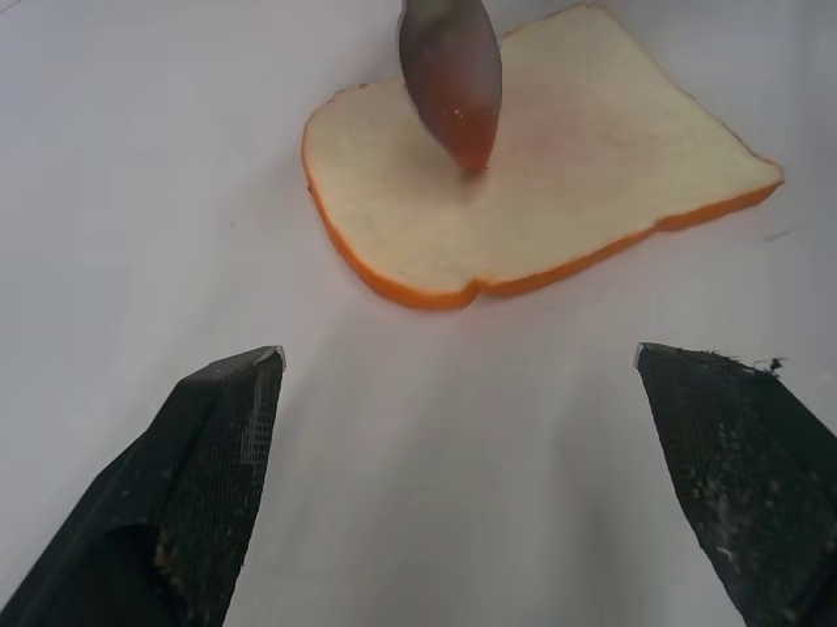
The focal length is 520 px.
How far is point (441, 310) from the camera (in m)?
0.158
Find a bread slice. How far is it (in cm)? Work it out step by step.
Pixel: (549, 171)
Endpoints: (328, 231), (691, 97)
Apparent size = √((691 - 328)² + (231 - 97)²) = 387 px
Real size ≈ 13.9 cm
Distance = focal length · real size / apparent size = 520 · 13.9 / 387 = 18.7 cm
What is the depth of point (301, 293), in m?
0.165
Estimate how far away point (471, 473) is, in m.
0.135
